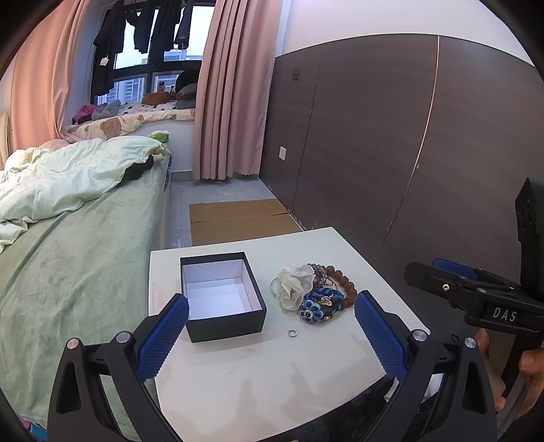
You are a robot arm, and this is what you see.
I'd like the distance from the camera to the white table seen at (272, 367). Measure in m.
0.240 m
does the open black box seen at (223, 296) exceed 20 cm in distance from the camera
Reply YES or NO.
YES
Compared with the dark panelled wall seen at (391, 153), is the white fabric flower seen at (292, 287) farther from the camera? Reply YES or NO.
NO
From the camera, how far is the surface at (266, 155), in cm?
178.7 cm
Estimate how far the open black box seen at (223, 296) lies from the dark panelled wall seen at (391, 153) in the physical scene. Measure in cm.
77.5 cm
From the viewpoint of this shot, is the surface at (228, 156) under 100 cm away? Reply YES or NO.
NO
